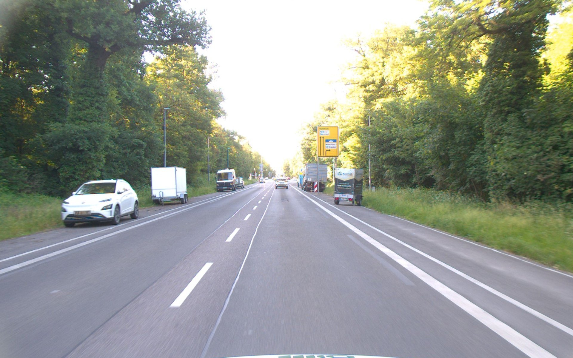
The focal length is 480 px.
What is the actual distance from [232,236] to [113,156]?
2851cm

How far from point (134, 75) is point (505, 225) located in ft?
145

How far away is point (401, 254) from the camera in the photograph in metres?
10.1

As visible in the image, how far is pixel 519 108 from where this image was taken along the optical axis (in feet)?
73.6

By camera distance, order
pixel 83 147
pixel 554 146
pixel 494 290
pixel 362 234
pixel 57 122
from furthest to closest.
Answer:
pixel 57 122 > pixel 83 147 > pixel 554 146 > pixel 362 234 > pixel 494 290

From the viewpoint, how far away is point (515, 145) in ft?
64.9

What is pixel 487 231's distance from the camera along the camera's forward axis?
1279 cm

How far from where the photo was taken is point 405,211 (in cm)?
2071

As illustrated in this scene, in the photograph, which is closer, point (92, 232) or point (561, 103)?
point (92, 232)

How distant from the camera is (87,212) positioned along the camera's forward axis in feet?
53.2

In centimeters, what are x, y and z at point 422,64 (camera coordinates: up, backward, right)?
(466, -2120, 576)

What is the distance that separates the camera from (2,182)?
89.9 ft

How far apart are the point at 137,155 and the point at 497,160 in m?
32.2

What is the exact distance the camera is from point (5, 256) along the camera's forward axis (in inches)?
411

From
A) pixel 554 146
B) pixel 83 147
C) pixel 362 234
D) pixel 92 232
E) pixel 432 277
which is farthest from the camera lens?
pixel 83 147

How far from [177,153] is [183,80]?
37.6ft

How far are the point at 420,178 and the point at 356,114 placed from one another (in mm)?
18075

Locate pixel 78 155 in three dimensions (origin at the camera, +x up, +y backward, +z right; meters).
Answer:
(1.23, -30.06, -13.24)

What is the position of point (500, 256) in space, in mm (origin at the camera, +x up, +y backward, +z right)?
(-1605, -10088, 4372)

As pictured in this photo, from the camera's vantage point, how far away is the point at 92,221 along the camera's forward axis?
16.3 m

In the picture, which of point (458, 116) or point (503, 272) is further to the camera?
point (458, 116)

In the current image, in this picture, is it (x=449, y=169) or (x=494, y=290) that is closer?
(x=494, y=290)

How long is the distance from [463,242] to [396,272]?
4.98 metres
